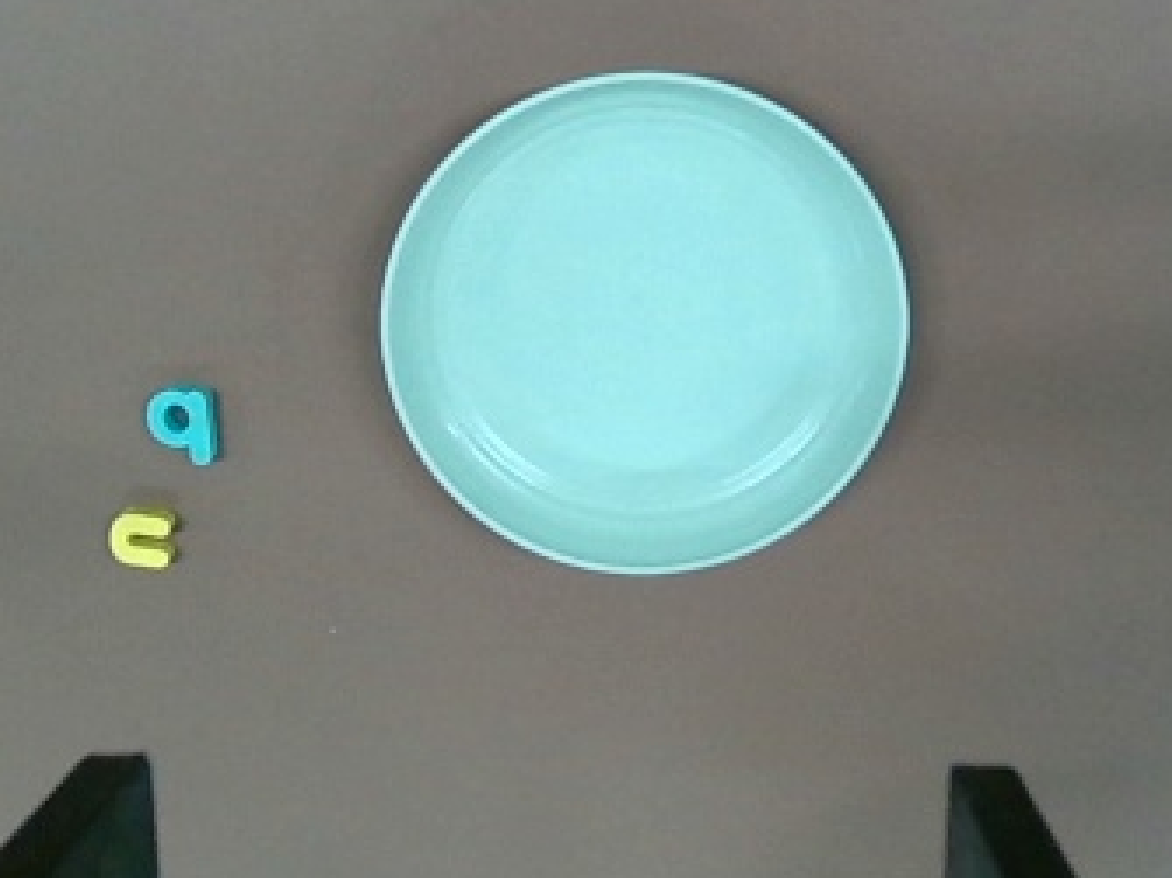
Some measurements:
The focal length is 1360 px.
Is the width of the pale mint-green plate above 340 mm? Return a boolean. False
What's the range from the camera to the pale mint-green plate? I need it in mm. Around 527 mm
